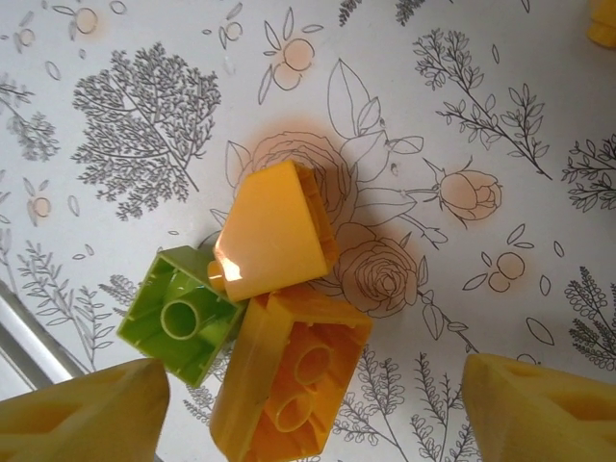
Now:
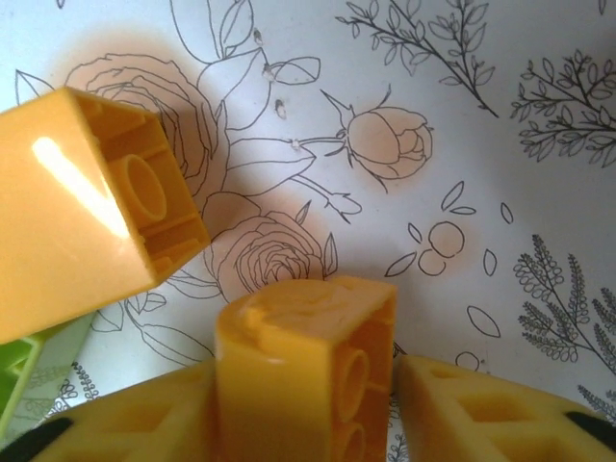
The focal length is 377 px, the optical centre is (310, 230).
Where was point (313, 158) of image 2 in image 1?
[414, 203]
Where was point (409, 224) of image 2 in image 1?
[482, 253]
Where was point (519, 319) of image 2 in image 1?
[569, 331]
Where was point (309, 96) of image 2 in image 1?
[414, 162]
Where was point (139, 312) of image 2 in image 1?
hidden
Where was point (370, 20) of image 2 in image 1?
[459, 113]
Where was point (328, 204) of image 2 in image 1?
[423, 235]
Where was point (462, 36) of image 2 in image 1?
[525, 124]
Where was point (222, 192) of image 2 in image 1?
[350, 223]
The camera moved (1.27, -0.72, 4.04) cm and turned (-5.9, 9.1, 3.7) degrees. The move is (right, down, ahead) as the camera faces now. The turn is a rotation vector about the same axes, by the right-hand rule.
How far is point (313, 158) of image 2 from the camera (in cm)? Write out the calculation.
Same point in image 1: (414, 203)
Lens distortion: small
Corrected for the turn = (414, 203) rotated by (5.9, -9.1, -3.7) degrees = (350, 160)
Shift in x = 350 − 313 = 37 px
Pixels from centre = 350 − 310 = 40 px
Depth = (focal length × move right − pixels from centre × move ahead) / shift = (377 × 1.27 − 40 × 4.04) / 37 = (478.79 − 161.6) / 37 = 317.19 / 37 = 8.6 cm
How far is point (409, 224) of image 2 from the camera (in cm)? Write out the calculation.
Same point in image 1: (482, 253)
Lens distortion: small
Corrected for the turn = (482, 253) rotated by (5.9, -9.1, -3.7) degrees = (414, 205)
Shift in y = 205 − 224 = -19 px
Pixels from centre = 205 − 230 = -25 px
Depth = (focal length × move down − pixels from centre × move ahead) / shift = (377 × (-0.72) − (-25) × 4.04) / (-19) = (-271.44 − (-101)) / (-19) = -170.44 / (-19) = 9.0 cm
